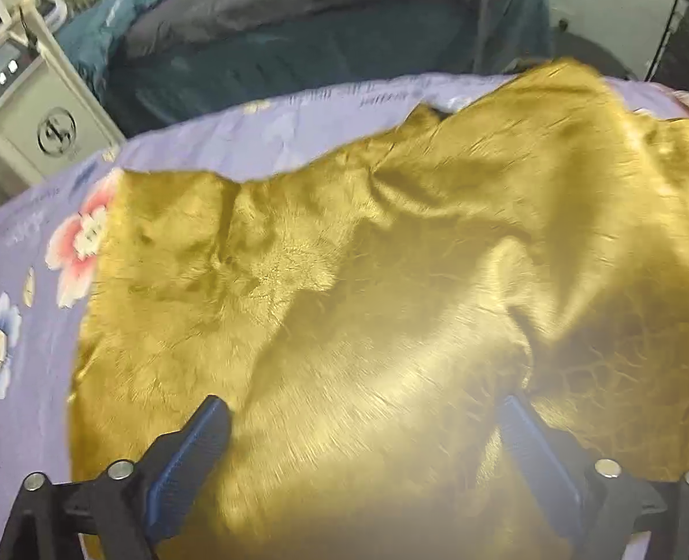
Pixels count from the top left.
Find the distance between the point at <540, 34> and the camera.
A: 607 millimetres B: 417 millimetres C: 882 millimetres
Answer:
A
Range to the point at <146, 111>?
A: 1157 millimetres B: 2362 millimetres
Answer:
A
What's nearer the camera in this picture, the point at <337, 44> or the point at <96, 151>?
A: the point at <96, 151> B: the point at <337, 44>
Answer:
B
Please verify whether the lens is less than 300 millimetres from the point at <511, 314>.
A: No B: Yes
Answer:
B
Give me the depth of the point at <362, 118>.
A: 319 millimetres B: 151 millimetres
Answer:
A
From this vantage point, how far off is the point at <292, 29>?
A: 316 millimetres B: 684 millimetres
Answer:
B
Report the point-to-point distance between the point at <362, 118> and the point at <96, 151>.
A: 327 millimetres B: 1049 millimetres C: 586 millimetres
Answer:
B
